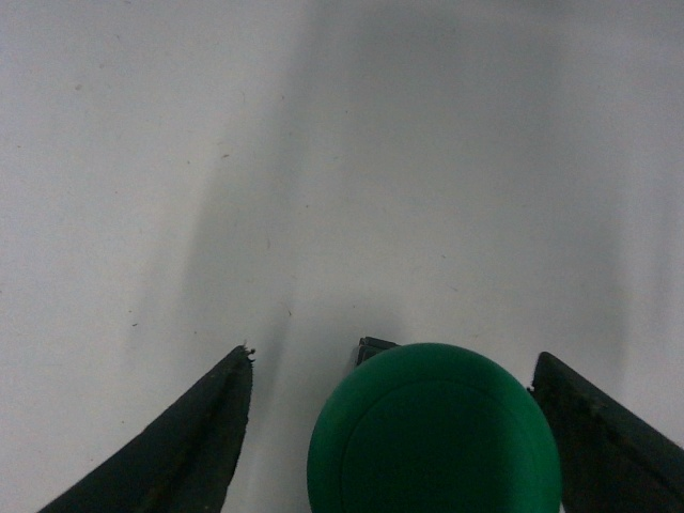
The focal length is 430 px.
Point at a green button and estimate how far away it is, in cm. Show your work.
Location: (431, 430)
Endpoints: (315, 428), (548, 428)
Size in the image = 548 - 315 = 233 px
True size ~ 4.0 cm
Distance from the camera = focal length * true size / size in the image = 430 * 4.0 / 233 = 7.4 cm
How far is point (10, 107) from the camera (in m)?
0.155
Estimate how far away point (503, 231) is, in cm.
14.7
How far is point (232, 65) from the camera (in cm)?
15.9
